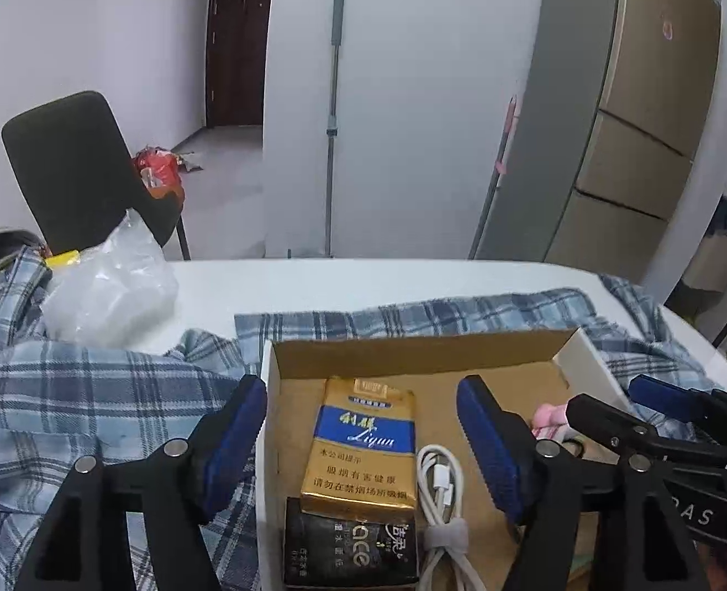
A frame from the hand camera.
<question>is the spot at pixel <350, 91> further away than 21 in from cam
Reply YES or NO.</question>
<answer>YES.</answer>
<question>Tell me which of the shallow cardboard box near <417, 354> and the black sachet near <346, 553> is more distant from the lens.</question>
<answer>The shallow cardboard box.</answer>
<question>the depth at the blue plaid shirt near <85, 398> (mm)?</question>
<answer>138 mm.</answer>
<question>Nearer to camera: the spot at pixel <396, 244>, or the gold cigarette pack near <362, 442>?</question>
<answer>The gold cigarette pack near <362, 442>.</answer>
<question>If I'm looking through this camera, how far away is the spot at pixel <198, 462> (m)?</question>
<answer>0.064 m.</answer>
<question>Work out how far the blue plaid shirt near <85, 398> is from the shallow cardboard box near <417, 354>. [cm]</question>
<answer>21.2 cm.</answer>
